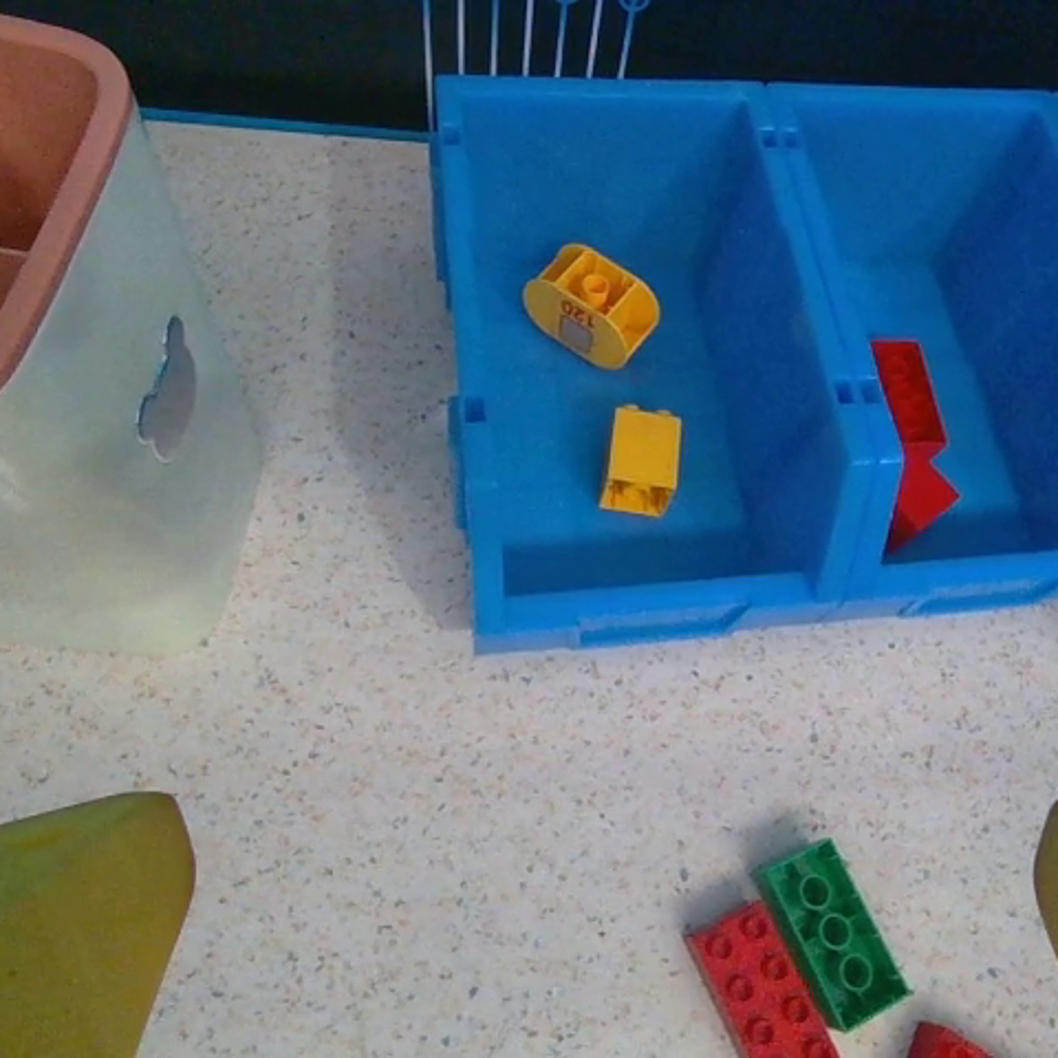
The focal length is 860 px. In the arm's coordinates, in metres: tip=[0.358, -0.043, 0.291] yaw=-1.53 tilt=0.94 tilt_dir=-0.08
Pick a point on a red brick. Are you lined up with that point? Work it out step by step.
Red brick: pixel (759, 981)
Going straight down, the gripper lands at: (495, 917)
Error right in the picture ≈ 0.102 m
Error up in the picture ≈ -0.022 m
Picture right, in the arm's axes = (cos(yaw), sin(yaw)) = (cos(-1.53), sin(-1.53)) = (0.041, -0.999)
Picture up, in the arm's axes = (-sin(yaw), cos(yaw)) = (0.999, 0.041)
Move = error right × picture right + error up × picture up = 0.102 × (0.041, -0.999) + (-0.022) × (0.999, 0.041) = (-0.018, -0.103) m
New position = tip + move = (0.358, -0.043) + (-0.018, -0.103) = (0.340, -0.146) m
Distance to move = √((-0.018)² + (-0.103)²) = 0.105 m
Lined up (within 0.02 m)? 0.105 ≥ 0.02, so no
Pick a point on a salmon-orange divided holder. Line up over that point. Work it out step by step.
Salmon-orange divided holder: pixel (25, 375)
Going straight down, the gripper lands at: (495, 917)
Error right in the picture ≈ -0.125 m
Error up in the picture ≈ 0.107 m
Picture right, in the arm's axes = (cos(yaw), sin(yaw)) = (cos(-1.53), sin(-1.53)) = (0.041, -0.999)
Picture up, in the arm's axes = (-sin(yaw), cos(yaw)) = (0.999, 0.041)
Move = error right × picture right + error up × picture up = -0.125 × (0.041, -0.999) + 0.107 × (0.999, 0.041) = (0.102, 0.129) m
New position = tip + move = (0.358, -0.043) + (0.102, 0.129) = (0.460, 0.086) m
Distance to move = √(0.102² + 0.129²) = 0.164 m
Lined up before moving (within 0.02 m)? 0.164 ≥ 0.02, so no
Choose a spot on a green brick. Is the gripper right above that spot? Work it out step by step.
Green brick: pixel (836, 933)
Going straight down, the gripper lands at: (495, 917)
Error right in the picture ≈ 0.135 m
Error up in the picture ≈ -0.005 m
Picture right, in the arm's axes = (cos(yaw), sin(yaw)) = (cos(-1.53), sin(-1.53)) = (0.041, -0.999)
Picture up, in the arm's axes = (-sin(yaw), cos(yaw)) = (0.999, 0.041)
Move = error right × picture right + error up × picture up = 0.135 × (0.041, -0.999) + (-0.005) × (0.999, 0.041) = (0.001, -0.135) m
New position = tip + move = (0.358, -0.043) + (0.001, -0.135) = (0.359, -0.178) m
Distance to move = √(0.001² + (-0.135)²) = 0.135 m
Lined up (within 0.02 m)? 0.135 ≥ 0.02, so no
